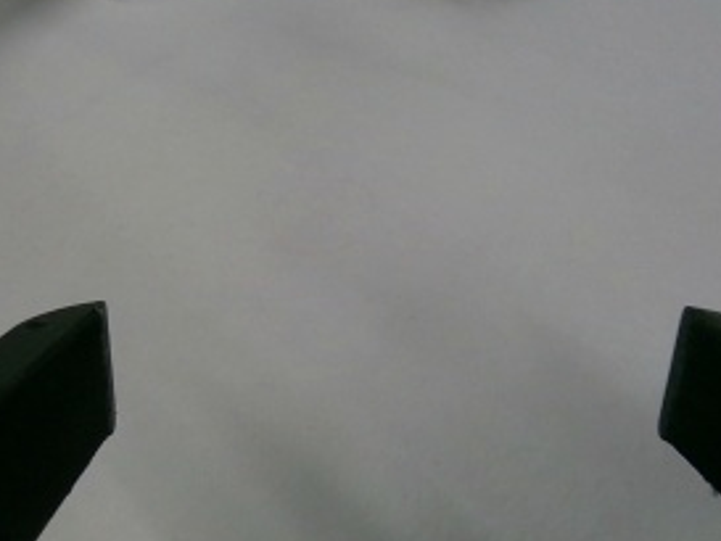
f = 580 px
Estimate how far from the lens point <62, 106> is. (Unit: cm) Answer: 29.1
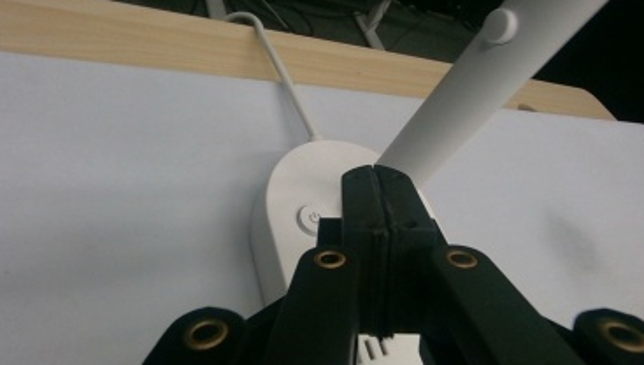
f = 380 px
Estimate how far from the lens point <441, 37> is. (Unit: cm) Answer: 219.5
